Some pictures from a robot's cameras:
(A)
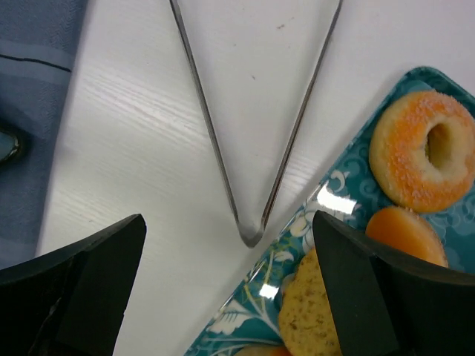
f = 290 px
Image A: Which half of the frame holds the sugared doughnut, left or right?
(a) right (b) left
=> (a)
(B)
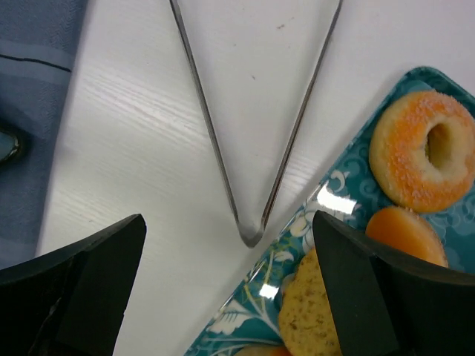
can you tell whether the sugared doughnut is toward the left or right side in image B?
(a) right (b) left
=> (a)
